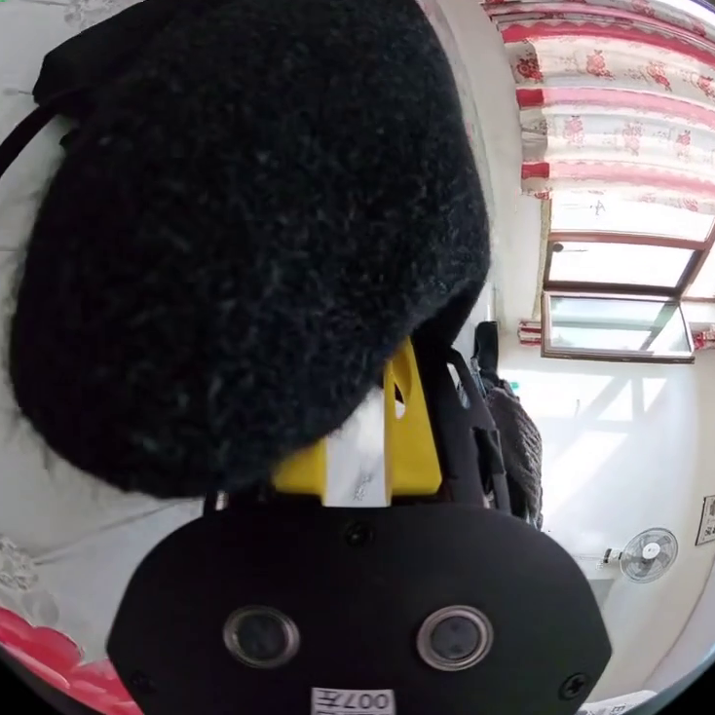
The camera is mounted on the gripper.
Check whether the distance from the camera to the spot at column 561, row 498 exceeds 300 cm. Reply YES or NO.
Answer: NO
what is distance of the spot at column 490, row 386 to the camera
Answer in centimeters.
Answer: 81
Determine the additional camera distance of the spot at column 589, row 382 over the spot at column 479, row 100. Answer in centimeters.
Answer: 107
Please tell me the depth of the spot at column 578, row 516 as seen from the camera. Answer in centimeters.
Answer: 150
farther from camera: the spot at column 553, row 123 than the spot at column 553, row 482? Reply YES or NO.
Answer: NO
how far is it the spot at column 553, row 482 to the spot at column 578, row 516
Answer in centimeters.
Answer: 37
